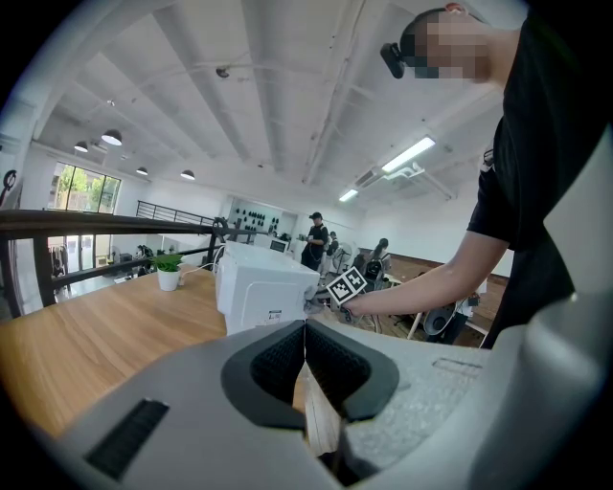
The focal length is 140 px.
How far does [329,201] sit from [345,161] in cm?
197.6

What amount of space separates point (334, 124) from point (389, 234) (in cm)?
332.8

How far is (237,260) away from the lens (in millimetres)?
413

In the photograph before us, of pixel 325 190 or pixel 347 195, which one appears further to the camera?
pixel 325 190

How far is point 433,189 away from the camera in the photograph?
2.501 meters

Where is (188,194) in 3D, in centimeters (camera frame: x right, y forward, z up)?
(-479.8, 479.0, 214.2)

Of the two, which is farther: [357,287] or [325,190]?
[325,190]

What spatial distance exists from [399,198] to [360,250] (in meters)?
2.322

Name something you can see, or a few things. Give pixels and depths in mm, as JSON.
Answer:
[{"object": "microwave", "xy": [261, 282], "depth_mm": 412}]

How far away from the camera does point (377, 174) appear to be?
8.609ft

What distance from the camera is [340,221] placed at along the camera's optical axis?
5.539 m

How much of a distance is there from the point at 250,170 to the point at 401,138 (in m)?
5.066

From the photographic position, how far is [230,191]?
507.1 centimetres

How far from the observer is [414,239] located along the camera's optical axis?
3133 millimetres

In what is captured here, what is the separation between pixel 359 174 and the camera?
3.948m

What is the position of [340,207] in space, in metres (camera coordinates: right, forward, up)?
(1.357, 5.503, 1.569)

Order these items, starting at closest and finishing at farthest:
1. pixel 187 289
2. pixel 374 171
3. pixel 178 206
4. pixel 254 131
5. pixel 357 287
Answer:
pixel 357 287
pixel 187 289
pixel 374 171
pixel 254 131
pixel 178 206

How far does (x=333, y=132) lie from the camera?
267.9cm
